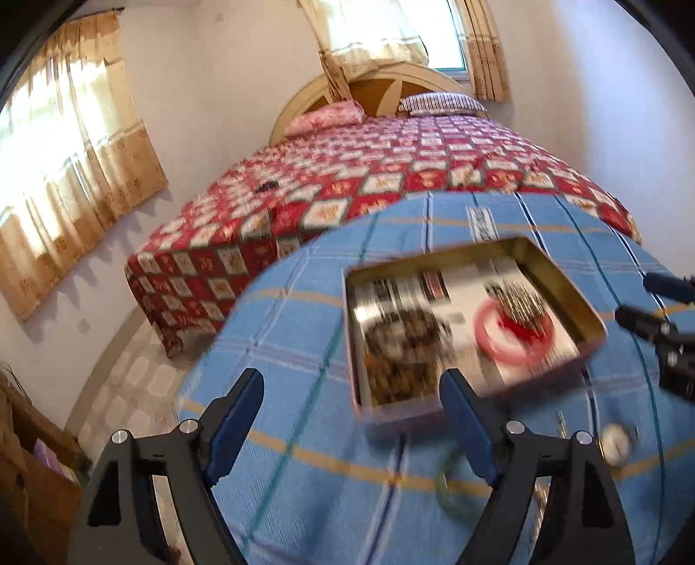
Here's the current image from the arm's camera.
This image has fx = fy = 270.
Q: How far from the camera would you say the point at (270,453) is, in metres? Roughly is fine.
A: The camera is 0.17 m from the point at (270,453).
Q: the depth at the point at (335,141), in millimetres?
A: Its depth is about 1229 mm.
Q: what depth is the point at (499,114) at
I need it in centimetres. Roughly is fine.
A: Its depth is about 157 cm.
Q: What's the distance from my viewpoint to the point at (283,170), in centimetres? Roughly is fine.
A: About 92 cm from the camera.
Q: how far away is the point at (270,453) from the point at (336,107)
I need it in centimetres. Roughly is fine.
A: roughly 220 cm
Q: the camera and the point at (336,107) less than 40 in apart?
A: No.
